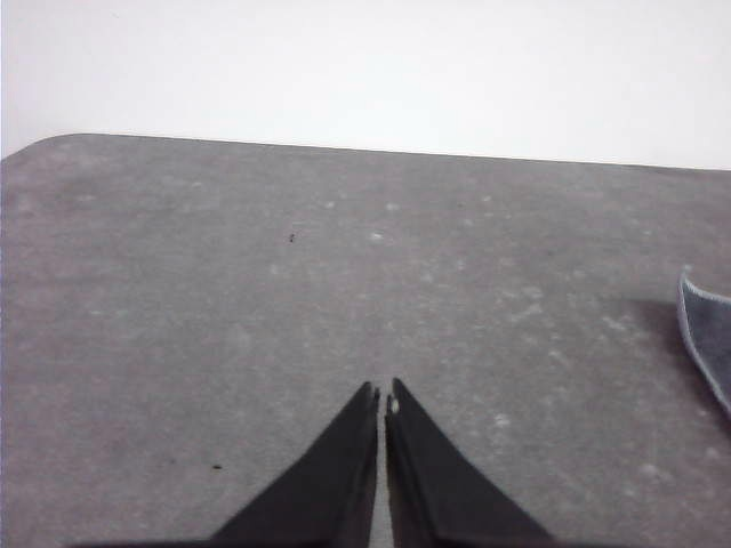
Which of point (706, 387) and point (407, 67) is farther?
point (407, 67)

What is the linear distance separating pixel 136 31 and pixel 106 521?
0.60 metres

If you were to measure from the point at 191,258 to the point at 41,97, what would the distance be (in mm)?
437

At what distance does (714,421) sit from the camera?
30.4cm

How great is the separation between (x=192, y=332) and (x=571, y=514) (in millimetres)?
249

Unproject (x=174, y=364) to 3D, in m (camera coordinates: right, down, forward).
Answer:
(-0.126, 0.056, 0.318)

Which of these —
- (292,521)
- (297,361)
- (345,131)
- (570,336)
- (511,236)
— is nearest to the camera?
(292,521)

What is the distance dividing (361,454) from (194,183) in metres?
0.54

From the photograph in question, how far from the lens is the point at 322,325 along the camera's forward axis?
0.36 metres

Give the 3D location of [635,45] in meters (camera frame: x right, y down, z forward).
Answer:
(0.316, -0.283, 0.645)

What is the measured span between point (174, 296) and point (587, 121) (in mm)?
575

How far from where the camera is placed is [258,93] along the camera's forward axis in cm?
67.6

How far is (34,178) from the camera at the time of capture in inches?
21.68

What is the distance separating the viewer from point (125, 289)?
38.5cm

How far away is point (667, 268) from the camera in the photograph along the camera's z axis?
47.0 cm

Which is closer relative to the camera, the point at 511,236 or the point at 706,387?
the point at 706,387

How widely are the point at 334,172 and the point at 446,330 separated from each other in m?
0.33

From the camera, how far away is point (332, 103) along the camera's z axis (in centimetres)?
68.3

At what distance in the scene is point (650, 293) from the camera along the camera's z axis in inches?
16.85

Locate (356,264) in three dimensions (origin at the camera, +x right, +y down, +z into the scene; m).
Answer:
(-0.020, -0.008, 0.441)

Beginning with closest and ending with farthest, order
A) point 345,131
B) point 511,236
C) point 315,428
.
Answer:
point 315,428 → point 511,236 → point 345,131

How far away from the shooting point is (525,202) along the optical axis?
1.933 ft
